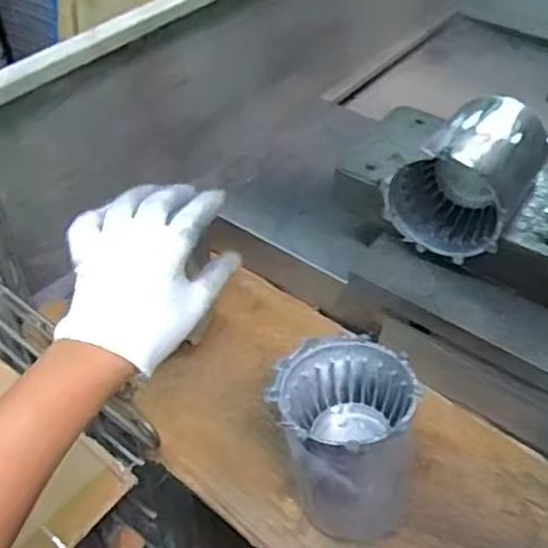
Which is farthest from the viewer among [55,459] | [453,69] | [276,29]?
[453,69]

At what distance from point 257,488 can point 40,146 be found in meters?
0.343

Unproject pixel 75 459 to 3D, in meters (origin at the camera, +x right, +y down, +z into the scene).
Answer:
(-0.158, 0.148, 0.507)

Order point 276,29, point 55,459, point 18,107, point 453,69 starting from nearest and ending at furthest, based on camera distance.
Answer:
point 55,459 < point 18,107 < point 276,29 < point 453,69

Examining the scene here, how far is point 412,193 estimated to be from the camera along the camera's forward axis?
53.0cm

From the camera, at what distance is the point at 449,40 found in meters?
1.114

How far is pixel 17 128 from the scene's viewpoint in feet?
1.681

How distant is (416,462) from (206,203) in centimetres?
26.4

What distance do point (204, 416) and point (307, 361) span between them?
12.3cm

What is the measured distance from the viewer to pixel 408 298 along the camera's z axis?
1.688 feet

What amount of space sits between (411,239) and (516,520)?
8.89 inches

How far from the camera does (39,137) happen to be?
0.543 meters

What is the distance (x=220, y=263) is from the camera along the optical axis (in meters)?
0.477

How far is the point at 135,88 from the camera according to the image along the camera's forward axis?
2.034 ft

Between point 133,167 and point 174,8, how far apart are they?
0.564 feet

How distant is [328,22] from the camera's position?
33.64 inches

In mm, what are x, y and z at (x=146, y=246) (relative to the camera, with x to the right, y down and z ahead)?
(-91, -20, 448)

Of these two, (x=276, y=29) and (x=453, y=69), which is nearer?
(x=276, y=29)

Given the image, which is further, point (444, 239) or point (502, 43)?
point (502, 43)

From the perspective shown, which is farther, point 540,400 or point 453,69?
point 453,69

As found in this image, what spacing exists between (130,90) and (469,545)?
1.616 feet

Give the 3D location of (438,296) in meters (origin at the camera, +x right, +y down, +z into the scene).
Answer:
(0.133, 0.018, 0.517)

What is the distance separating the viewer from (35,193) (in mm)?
573
